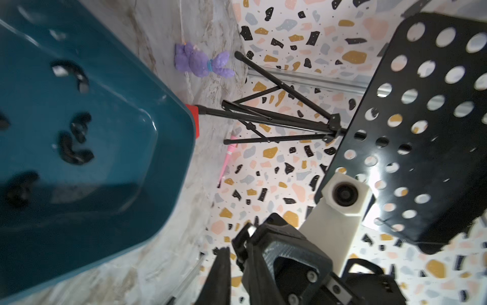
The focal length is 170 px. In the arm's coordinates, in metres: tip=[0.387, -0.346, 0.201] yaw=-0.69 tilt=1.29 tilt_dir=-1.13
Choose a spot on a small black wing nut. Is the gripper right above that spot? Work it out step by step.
Small black wing nut: at (82, 130)
Spot straight below the gripper: (18, 171)
Offset right in the image ~ 0.050 m
Offset up in the image ~ -0.003 m
Image right, in the arm's axes = (cos(yaw), sin(yaw)) = (cos(-0.69), sin(-0.69)) = (0.771, -0.637)
Image up, in the arm's axes = (-sin(yaw), cos(yaw)) = (0.637, 0.771)
Move = offset right * image right + offset up * image up = 0.050 * (0.771, -0.637) + (-0.003) * (0.637, 0.771) = (0.037, -0.034) m
Target = tip + move = (0.387, -0.346) + (0.037, -0.034) = (0.424, -0.380) m
Distance to move = sqrt(0.037**2 + (-0.034)**2) = 0.050 m
Lined up (within 0.02 m)? 0.050 >= 0.02, so no
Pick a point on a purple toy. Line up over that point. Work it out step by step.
Purple toy: at (200, 61)
Spot straight below the gripper: (18, 171)
Offset right in the image ~ 0.206 m
Offset up in the image ~ -0.003 m
Image right, in the arm's axes = (cos(yaw), sin(yaw)) = (cos(-0.69), sin(-0.69)) = (0.771, -0.637)
Image up, in the arm's axes = (-sin(yaw), cos(yaw)) = (0.637, 0.771)
Move = offset right * image right + offset up * image up = 0.206 * (0.771, -0.637) + (-0.003) * (0.637, 0.771) = (0.157, -0.134) m
Target = tip + move = (0.387, -0.346) + (0.157, -0.134) = (0.544, -0.480) m
Distance to move = sqrt(0.157**2 + (-0.134)**2) = 0.206 m
Lined up already (within 0.02 m)? 0.206 >= 0.02, so no
